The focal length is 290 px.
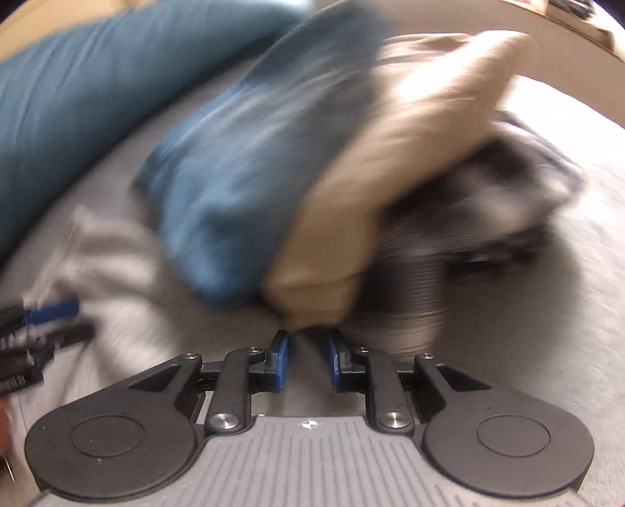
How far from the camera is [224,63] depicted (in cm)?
41.6

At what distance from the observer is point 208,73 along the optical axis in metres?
0.404

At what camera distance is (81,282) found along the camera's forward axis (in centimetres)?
17.6

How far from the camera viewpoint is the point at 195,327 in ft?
0.486

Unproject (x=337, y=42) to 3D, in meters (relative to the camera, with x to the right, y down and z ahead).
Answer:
(0.016, -0.134, 0.136)

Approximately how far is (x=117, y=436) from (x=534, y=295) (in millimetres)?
202

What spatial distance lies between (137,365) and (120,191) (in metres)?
0.203

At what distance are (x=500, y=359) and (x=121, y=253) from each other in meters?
0.255

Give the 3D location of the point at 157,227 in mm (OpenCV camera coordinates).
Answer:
(-117, -30, 197)

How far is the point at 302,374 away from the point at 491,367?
98mm

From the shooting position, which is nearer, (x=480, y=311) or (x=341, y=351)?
(x=341, y=351)

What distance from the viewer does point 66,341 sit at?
148 millimetres

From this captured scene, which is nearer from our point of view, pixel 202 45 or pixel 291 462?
pixel 291 462

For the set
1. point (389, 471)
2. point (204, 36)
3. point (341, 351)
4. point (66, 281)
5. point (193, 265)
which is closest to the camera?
point (389, 471)

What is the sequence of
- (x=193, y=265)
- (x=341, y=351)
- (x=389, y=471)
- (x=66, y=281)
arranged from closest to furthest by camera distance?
(x=389, y=471)
(x=341, y=351)
(x=193, y=265)
(x=66, y=281)

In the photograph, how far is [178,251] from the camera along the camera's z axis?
5.70 inches

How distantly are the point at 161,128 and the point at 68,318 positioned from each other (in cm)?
27.3

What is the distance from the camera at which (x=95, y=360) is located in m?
0.142

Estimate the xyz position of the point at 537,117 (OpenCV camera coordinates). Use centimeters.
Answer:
(28.5, -18.8, 24.8)

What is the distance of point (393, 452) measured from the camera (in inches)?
1.76

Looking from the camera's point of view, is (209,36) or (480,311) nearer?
(480,311)

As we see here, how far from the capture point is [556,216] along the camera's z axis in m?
0.168

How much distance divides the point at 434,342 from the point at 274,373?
91 mm
